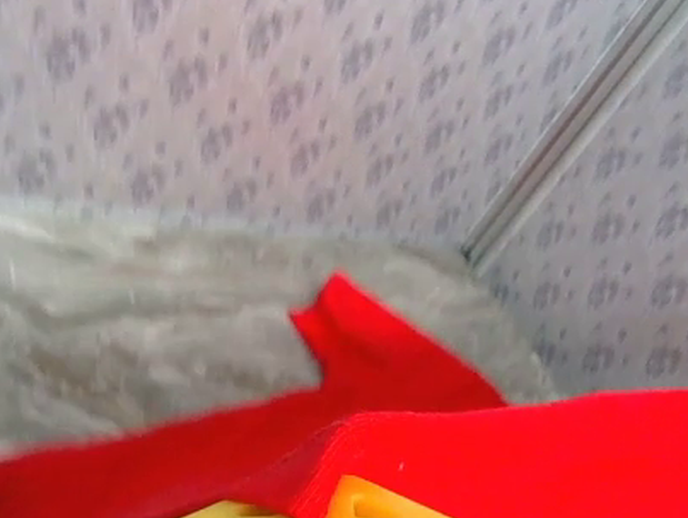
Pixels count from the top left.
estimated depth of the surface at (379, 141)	820 millimeters.
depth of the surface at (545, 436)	135 millimeters.
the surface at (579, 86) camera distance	908 millimeters.
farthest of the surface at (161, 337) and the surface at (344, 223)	The surface at (344, 223).
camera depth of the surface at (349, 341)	714 millimeters.
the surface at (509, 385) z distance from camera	819 millimeters.
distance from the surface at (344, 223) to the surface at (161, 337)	358 millimeters.
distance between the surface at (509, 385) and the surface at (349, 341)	230 millimeters.
